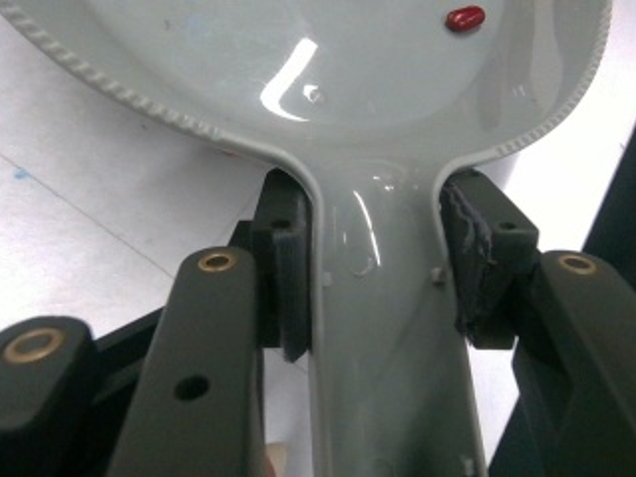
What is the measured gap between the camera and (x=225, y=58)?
0.365 feet

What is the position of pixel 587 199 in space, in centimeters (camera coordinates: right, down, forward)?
(10.6, -1.5, 16.3)

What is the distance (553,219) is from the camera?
0.511 feet

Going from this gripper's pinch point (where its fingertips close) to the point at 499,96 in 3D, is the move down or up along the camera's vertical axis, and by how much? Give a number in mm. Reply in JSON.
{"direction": "up", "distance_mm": 36}

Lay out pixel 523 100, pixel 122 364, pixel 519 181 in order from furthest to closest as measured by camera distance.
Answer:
pixel 519 181, pixel 523 100, pixel 122 364

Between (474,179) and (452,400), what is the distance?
4.8 cm

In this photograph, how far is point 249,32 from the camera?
11.5 centimetres

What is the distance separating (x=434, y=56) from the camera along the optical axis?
0.130 metres

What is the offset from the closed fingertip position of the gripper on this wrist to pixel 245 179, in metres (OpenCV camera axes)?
(-0.033, -0.013, 0.023)

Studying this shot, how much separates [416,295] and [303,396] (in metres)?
0.052

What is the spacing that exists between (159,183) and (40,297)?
0.041 m

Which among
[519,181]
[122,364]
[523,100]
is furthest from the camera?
[519,181]

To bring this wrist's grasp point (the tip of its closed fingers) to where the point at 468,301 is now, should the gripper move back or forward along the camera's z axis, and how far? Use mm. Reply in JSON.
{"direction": "back", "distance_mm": 24}

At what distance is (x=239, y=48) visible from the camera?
113mm

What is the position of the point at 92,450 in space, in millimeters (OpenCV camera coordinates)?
(-31, 29, 60)

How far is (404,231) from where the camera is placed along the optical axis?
93 mm

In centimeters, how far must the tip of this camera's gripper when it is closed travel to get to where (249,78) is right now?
4.7

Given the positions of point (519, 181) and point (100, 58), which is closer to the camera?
point (100, 58)

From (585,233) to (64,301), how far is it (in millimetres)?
173

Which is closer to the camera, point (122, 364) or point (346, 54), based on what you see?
point (122, 364)

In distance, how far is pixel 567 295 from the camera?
67mm

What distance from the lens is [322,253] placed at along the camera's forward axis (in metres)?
0.090

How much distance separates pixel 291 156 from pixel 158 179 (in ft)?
0.169

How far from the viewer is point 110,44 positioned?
0.319ft

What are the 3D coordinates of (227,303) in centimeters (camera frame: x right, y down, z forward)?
(-1.4, 1.0, 6.8)

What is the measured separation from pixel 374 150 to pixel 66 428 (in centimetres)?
8.4

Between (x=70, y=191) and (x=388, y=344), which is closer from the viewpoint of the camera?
(x=388, y=344)
